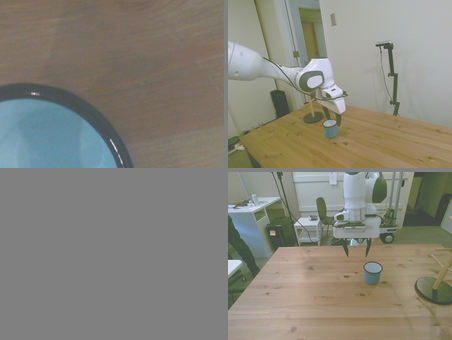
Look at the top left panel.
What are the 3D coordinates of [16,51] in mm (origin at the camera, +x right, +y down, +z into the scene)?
(-55, -19, 283)

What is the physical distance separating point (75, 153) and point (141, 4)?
0.299ft

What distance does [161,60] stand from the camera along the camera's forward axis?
27.2 centimetres

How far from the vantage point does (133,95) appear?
0.272 metres

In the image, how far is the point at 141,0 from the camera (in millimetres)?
277

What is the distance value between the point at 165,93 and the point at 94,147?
4.8cm

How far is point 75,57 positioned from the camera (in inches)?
10.95

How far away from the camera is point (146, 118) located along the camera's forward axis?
0.270m

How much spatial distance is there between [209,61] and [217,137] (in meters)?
0.042

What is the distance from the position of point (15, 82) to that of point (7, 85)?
0.014m

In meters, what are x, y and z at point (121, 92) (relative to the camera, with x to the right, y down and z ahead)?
(0.006, 0.005, 0.273)

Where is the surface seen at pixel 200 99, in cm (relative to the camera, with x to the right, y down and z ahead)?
(4.9, 0.9, 26.7)

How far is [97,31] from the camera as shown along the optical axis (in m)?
0.278

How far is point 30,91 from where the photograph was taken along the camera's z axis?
262 millimetres

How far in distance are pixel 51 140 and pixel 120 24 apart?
0.075 metres

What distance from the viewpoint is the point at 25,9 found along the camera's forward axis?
285mm

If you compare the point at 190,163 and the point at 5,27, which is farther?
the point at 5,27

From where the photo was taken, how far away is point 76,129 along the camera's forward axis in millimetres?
264
